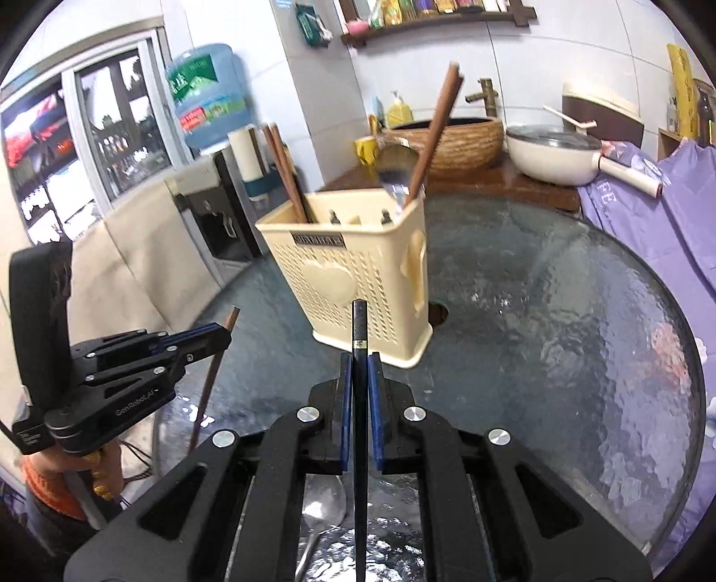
For the point at column 364, row 95 and the black chopstick at column 360, row 403, how much farther from the camera is the first? I need it in millimetres.
About 874 millimeters.
How far away does the point at column 506, row 153 sit from the point where this was shot? I need it in millimetres.
795 millimeters from the camera.
Compare the depth of the point at column 313, row 458 and the point at column 434, row 256. Which is farther?
The more distant is the point at column 434, row 256.
The point at column 343, row 297 to the black chopstick at column 360, row 403, how far? I need it in millimetres.
Somewhere around 141 millimeters.
